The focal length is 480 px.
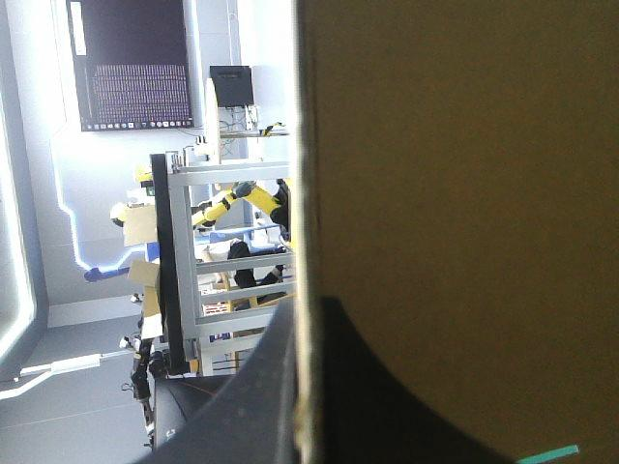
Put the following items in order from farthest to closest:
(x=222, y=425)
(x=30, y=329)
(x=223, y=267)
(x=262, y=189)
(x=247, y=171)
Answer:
(x=30, y=329), (x=262, y=189), (x=223, y=267), (x=247, y=171), (x=222, y=425)

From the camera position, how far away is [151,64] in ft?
16.941

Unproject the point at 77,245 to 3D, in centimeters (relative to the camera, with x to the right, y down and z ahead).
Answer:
(-246.9, 40.2, 522.5)

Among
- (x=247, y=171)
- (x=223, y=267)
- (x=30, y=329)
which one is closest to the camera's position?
(x=247, y=171)

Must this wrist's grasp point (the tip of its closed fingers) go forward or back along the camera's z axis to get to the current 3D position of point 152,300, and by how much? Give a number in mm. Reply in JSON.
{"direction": "forward", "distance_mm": 1637}

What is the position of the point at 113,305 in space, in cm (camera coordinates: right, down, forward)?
(-213.6, 109.2, 535.9)

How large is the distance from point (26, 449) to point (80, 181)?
107.32 inches

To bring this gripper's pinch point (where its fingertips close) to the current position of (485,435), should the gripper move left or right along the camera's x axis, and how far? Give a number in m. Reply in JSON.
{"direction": "right", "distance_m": 0.062}

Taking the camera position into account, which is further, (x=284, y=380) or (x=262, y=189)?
(x=262, y=189)

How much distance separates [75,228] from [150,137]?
4.145 feet

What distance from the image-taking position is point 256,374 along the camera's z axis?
0.270ft

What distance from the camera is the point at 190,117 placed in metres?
5.331

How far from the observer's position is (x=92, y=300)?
17.530ft

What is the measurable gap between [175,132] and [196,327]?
12.646 ft

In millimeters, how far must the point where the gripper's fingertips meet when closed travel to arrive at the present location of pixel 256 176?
1724

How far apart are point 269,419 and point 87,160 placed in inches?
220.53

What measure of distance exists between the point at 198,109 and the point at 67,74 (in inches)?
52.98

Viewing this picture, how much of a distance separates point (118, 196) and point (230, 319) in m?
3.840

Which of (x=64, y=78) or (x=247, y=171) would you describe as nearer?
(x=247, y=171)

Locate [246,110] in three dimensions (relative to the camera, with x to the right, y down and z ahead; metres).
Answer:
(-0.663, -1.087, 5.328)

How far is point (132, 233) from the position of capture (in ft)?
5.705

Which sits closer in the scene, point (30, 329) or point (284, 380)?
point (284, 380)

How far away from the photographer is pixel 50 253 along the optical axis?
5.176 meters

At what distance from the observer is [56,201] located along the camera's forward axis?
201.57 inches

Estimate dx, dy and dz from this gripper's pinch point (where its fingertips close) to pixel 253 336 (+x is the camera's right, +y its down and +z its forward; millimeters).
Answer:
(-225, 525, 1946)

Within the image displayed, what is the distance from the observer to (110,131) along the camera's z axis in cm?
515.6

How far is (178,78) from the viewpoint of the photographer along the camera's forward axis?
17.242 ft
